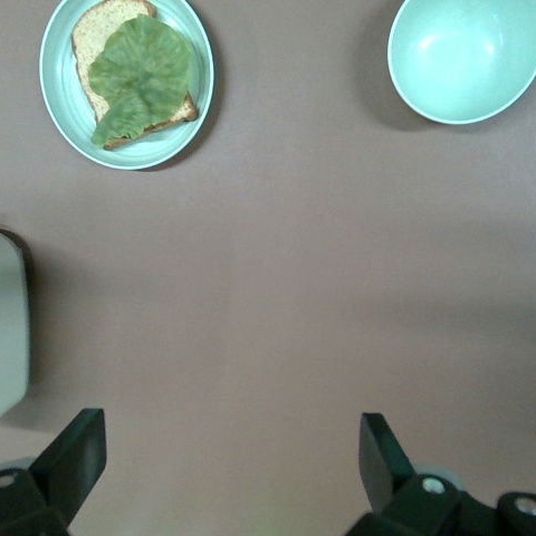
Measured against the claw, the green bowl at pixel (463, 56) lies right.
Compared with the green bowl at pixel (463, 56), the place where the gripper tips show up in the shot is lower.
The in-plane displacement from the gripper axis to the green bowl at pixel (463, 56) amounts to 8.3 inches to the right and 9.9 inches up.
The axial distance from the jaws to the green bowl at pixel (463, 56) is 11.1 inches.
